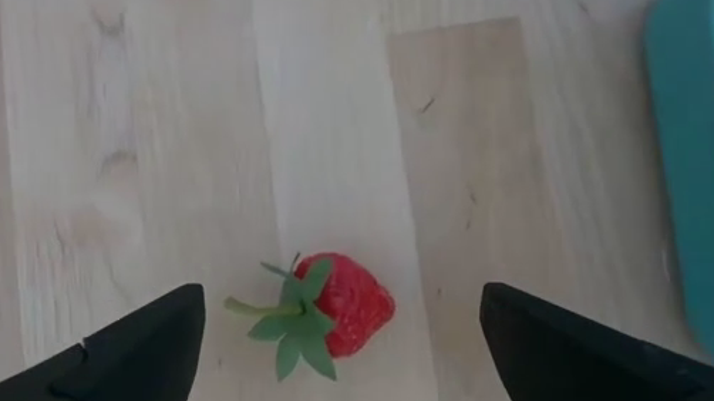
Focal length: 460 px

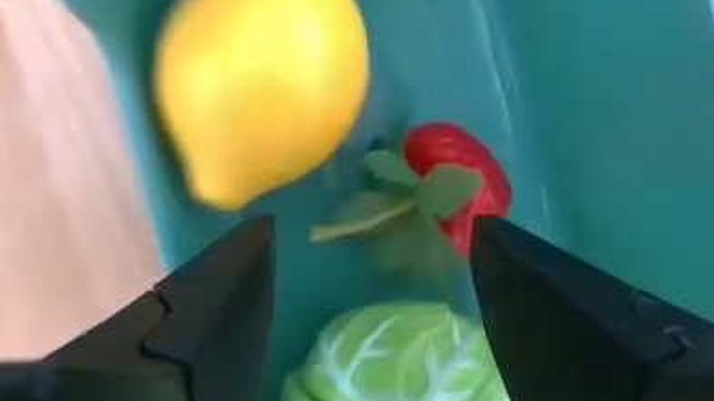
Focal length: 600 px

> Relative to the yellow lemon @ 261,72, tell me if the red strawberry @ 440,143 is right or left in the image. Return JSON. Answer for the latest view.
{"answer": "right"}
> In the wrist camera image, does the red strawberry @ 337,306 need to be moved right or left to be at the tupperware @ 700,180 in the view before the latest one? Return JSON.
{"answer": "right"}
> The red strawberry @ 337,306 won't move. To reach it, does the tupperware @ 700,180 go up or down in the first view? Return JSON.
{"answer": "down"}
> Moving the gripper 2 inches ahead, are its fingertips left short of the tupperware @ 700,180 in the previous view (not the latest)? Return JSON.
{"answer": false}
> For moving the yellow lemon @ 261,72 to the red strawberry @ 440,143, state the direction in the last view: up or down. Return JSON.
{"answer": "down"}
